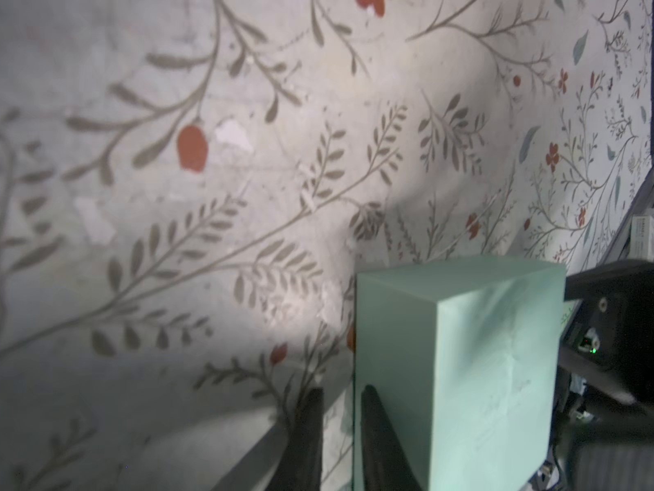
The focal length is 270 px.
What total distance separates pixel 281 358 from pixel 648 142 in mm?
464

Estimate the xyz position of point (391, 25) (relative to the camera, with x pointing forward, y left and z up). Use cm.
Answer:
(9.8, -2.3, 7.4)

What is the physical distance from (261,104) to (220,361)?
2.68 inches

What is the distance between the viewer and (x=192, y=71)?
0.224ft

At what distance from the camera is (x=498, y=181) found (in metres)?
0.145

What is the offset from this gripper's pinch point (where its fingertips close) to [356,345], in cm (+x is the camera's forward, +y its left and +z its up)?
(0.7, -0.6, 1.5)

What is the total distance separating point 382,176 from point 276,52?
0.050 m

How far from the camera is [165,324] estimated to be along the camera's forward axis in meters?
0.071

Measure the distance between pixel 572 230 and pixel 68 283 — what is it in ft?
0.946

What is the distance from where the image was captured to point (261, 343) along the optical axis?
0.278 feet

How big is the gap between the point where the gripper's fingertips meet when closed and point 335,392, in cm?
0.6

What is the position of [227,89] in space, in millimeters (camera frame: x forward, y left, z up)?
(73, 26, 38)

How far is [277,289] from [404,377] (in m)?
0.045

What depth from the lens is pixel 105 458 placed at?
67 millimetres

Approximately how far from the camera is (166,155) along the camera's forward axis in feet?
0.221

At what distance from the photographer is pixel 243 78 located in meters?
0.074

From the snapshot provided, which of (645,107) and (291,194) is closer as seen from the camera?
(291,194)

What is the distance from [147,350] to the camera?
6.9 cm

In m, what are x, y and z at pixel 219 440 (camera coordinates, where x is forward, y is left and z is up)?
(0.081, 0.031, -0.052)

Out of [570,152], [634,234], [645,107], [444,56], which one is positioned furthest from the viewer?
[634,234]

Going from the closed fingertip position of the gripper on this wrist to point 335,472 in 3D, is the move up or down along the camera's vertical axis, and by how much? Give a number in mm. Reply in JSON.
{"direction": "down", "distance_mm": 30}

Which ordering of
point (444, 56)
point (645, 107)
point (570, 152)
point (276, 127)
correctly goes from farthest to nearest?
point (645, 107) > point (570, 152) > point (444, 56) > point (276, 127)

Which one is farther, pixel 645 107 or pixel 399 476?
pixel 645 107

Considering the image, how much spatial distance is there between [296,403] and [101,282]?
0.212 ft

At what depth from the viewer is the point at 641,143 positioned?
0.930 feet

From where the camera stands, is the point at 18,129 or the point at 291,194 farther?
the point at 291,194

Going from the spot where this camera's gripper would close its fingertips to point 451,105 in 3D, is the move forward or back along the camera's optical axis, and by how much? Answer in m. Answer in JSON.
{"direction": "forward", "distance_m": 0.023}
